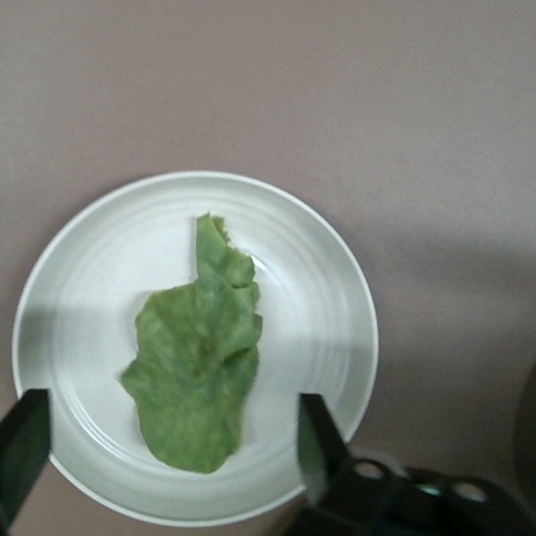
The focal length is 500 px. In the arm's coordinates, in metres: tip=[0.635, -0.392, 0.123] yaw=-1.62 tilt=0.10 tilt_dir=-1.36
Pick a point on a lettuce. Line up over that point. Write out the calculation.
Lettuce: at (195, 364)
Going straight down, the gripper lands at: (168, 335)
Error right in the image: about 0.014 m
Error up in the image: about -0.017 m
Image right, in the arm's axes = (cos(yaw), sin(yaw)) = (cos(-1.62), sin(-1.62)) = (-0.049, -0.999)
Image up, in the arm's axes = (-sin(yaw), cos(yaw)) = (0.999, -0.049)
Move = error right * image right + error up * image up = 0.014 * (-0.049, -0.999) + (-0.017) * (0.999, -0.049) = (-0.018, -0.013) m
Goal = tip + move = (0.635, -0.392) + (-0.018, -0.013) = (0.617, -0.405) m
Distance to move = sqrt((-0.018)^2 + (-0.013)^2) = 0.022 m
Lined up to begin with (within 0.02 m)? 0.022 >= 0.02, so no
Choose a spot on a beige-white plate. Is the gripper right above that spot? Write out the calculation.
Beige-white plate: at (80, 294)
Going straight down, the gripper lands at: (168, 335)
Error right in the image: about -0.048 m
Error up in the image: about 0.024 m
Image right, in the arm's axes = (cos(yaw), sin(yaw)) = (cos(-1.62), sin(-1.62)) = (-0.049, -0.999)
Image up, in the arm's axes = (-sin(yaw), cos(yaw)) = (0.999, -0.049)
Move = error right * image right + error up * image up = -0.048 * (-0.049, -0.999) + 0.024 * (0.999, -0.049) = (0.026, 0.047) m
Goal = tip + move = (0.635, -0.392) + (0.026, 0.047) = (0.661, -0.345) m
Distance to move = sqrt(0.026^2 + 0.047^2) = 0.054 m
Lined up (within 0.02 m)? 0.054 >= 0.02, so no
